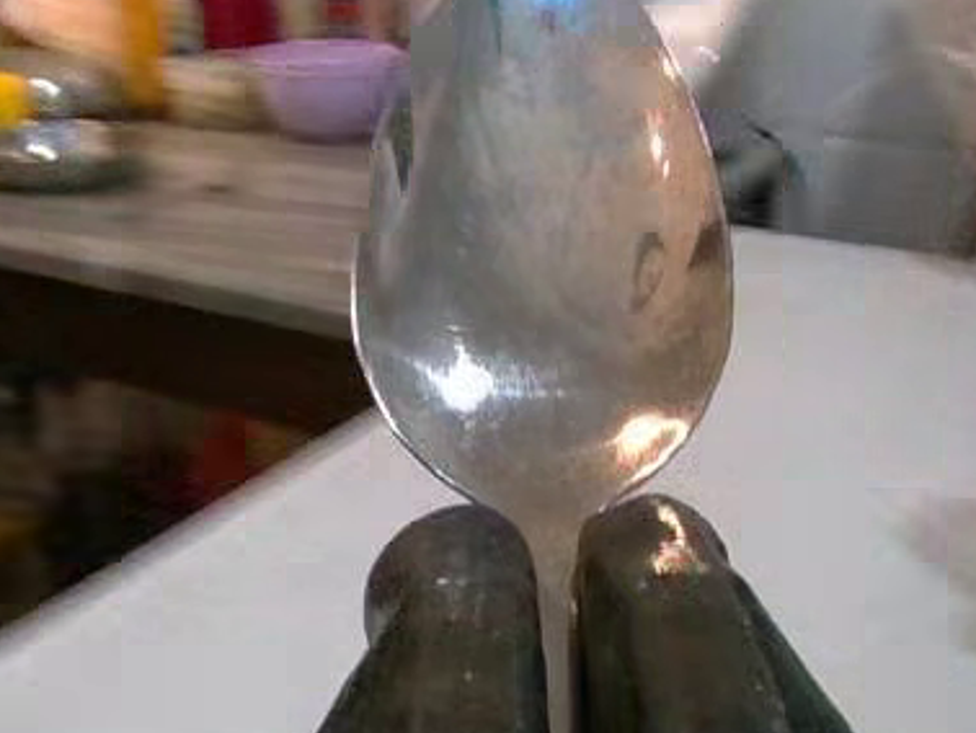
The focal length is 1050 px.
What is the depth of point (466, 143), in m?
0.116
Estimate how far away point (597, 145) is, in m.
0.115
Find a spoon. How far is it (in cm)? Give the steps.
Pixel: (543, 225)
Endpoints: (369, 388), (684, 442)
Size in pixels = √((684 - 369)² + (442 - 388)²) = 320 px
Physical size ≈ 3.6 cm
Distance from the camera = focal length · physical size / size in pixels = 1050 · 3.6 / 320 = 11.8 cm
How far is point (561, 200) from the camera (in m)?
0.115
